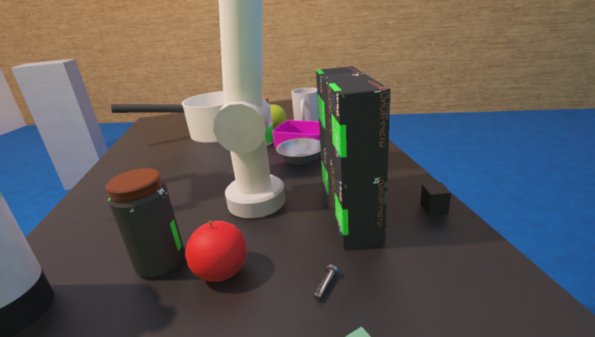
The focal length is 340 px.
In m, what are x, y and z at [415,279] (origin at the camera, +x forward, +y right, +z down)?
(0.399, 0.139, 0.132)

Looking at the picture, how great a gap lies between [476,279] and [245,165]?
1.127 ft

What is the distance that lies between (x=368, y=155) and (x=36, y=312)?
42.8 centimetres

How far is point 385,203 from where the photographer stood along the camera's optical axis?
43.0cm

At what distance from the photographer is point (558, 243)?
4.403ft

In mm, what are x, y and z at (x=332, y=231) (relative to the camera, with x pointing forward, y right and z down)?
(497, 52, 93)

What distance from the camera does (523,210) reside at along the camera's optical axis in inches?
61.14

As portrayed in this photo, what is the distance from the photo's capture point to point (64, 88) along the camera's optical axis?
6.267 feet

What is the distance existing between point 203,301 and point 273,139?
0.494m

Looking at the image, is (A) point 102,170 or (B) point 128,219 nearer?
(B) point 128,219

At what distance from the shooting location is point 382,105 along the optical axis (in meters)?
0.374

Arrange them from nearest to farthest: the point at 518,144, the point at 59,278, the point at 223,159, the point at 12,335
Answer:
the point at 12,335
the point at 59,278
the point at 223,159
the point at 518,144

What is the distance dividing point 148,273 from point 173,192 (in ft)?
0.791

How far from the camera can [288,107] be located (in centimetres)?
113.6

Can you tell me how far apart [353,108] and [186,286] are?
0.975 ft

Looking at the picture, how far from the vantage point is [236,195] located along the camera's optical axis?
0.547 m

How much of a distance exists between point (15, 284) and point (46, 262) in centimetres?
13.2

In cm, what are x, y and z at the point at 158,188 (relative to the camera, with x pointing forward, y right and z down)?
(40.9, -16.8, 2.4)

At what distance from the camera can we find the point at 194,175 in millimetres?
710

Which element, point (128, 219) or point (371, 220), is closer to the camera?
point (128, 219)

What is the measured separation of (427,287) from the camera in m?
0.387

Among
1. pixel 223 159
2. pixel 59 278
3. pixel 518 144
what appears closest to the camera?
pixel 59 278
